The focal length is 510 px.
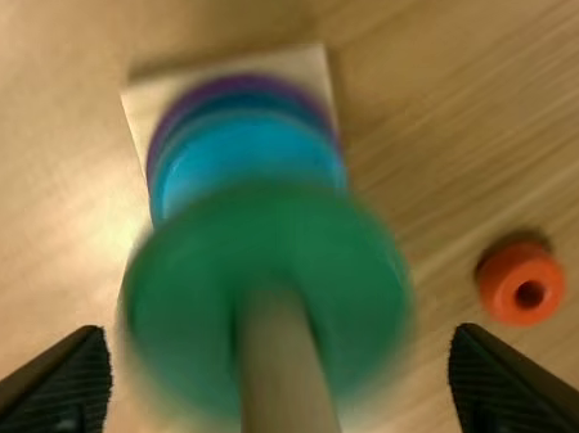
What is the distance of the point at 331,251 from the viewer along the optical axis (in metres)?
0.115

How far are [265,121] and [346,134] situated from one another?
3.01 inches

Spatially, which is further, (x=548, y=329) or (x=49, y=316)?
(x=548, y=329)

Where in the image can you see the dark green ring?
[188,291]

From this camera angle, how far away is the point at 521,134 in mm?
249

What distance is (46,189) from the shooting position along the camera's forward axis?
0.223 meters

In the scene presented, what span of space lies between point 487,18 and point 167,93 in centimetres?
14.7

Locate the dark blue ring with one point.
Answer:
(247, 102)

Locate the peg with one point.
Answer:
(291, 406)

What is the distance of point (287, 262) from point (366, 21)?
0.146m

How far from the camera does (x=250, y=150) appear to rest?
6.58 inches

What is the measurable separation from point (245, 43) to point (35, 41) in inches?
3.42

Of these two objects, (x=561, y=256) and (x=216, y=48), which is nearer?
(x=216, y=48)

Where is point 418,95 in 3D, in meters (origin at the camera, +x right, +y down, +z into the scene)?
(0.060, -0.057, 0.234)

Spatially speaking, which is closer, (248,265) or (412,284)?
(248,265)

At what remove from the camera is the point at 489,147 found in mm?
248

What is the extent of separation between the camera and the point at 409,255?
0.263 metres

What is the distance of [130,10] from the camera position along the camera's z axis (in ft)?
0.660

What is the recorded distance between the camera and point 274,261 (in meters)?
0.114

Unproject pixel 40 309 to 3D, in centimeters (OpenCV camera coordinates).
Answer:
(-12.1, 4.5, 24.3)
